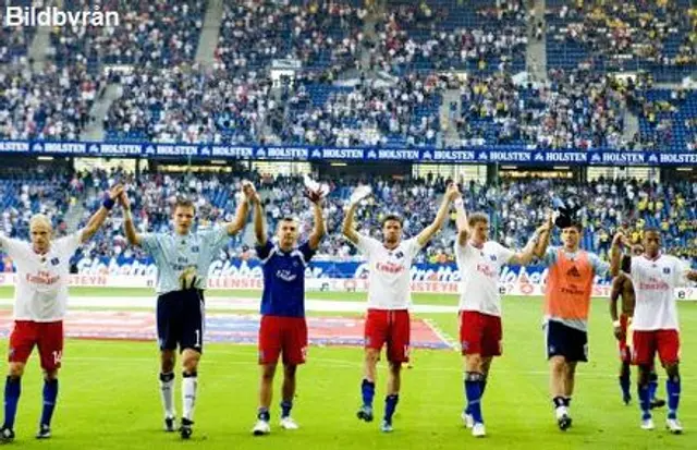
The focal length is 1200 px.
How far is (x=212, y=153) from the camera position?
62000 mm

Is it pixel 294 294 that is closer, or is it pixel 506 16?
pixel 294 294

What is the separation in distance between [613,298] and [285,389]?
5245 millimetres

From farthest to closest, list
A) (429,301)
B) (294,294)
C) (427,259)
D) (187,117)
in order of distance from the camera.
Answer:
(187,117), (427,259), (429,301), (294,294)

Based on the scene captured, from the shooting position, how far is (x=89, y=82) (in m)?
66.5

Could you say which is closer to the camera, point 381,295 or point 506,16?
point 381,295

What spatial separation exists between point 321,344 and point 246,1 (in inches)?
1960

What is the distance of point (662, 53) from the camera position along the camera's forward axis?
68.4 meters

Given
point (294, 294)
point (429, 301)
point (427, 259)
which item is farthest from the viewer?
point (427, 259)

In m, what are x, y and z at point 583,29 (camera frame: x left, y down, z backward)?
(-13.66, -11.34, -69.88)

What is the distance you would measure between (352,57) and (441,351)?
46.2 m

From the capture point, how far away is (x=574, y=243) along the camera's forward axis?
1398 centimetres

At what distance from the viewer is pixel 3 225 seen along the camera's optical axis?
5825 centimetres

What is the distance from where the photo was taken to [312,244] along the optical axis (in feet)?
43.7

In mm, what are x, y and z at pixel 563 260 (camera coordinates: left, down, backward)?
(-2516, 420, -14047)

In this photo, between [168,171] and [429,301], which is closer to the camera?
[429,301]

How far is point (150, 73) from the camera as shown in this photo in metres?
67.4

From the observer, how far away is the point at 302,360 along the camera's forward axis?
43.4 feet

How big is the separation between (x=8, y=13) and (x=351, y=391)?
57.2 meters

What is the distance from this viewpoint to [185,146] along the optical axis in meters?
62.0

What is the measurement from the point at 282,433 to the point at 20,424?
3.04 metres

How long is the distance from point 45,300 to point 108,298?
103ft

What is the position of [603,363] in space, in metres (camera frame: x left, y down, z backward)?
(-4.87, 2.64, -22.89)
